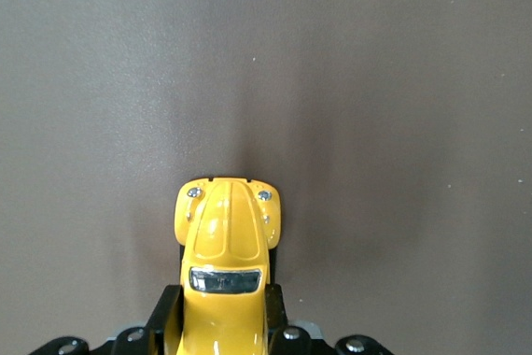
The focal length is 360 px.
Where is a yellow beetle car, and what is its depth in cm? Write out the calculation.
Location: (228, 217)
Edges: (180, 282), (269, 282)
Size in pixels = 269 - 180 = 89 px
Real size: about 3.6 cm
Depth = focal length * real size / size in pixels = 360 * 3.6 / 89 = 14.6 cm
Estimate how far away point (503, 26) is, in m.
0.164
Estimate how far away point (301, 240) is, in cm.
18.0
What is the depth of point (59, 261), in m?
0.179
